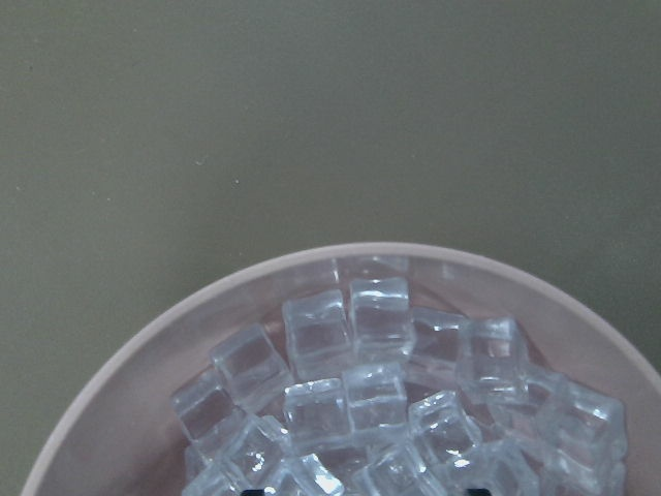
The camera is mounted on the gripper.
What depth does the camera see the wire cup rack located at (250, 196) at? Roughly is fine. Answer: Wire cup rack not visible.
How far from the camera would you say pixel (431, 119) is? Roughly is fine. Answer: 23 centimeters.
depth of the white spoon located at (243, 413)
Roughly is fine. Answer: Not visible.
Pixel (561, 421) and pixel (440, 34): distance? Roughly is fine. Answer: 18 centimeters.
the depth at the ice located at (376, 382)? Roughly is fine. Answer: 17 centimeters.
